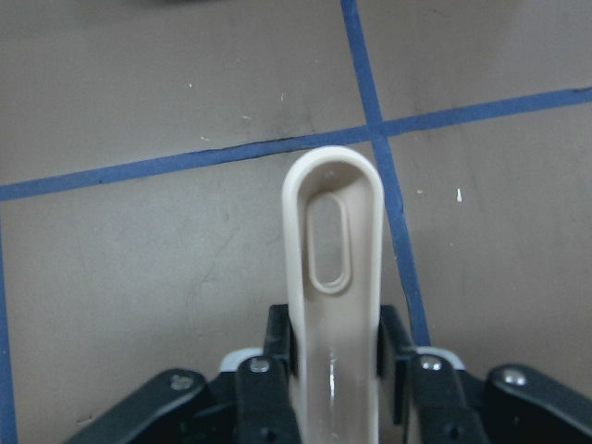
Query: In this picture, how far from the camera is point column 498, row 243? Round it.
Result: Maybe 0.25 m.
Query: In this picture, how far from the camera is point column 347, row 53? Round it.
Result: Maybe 0.27 m.
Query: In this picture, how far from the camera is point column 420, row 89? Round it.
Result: Maybe 0.26 m.
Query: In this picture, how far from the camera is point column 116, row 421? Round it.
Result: Maybe 0.09 m.
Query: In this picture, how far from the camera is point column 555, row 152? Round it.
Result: Maybe 0.26 m.
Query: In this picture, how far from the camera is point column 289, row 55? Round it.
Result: Maybe 0.27 m.
